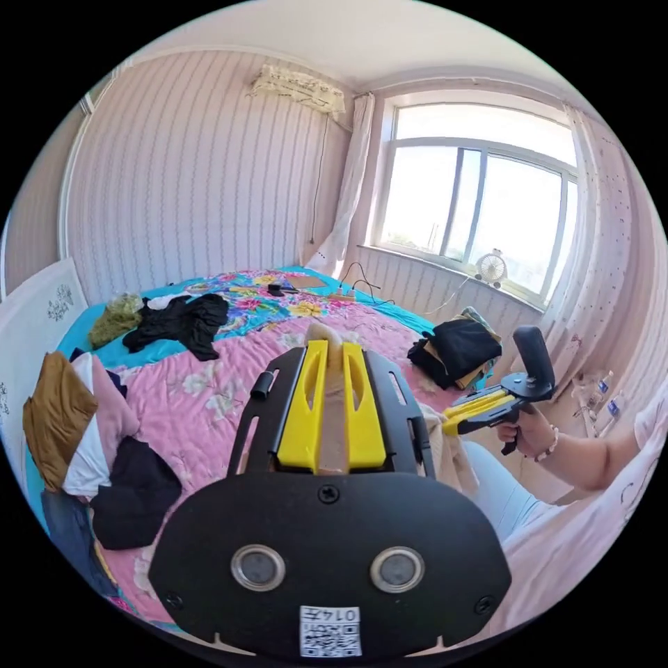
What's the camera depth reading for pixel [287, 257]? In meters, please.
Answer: I'd say 2.00 m.
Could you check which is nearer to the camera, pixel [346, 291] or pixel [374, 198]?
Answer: Looks like pixel [346, 291].
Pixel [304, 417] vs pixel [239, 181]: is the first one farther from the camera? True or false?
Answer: false
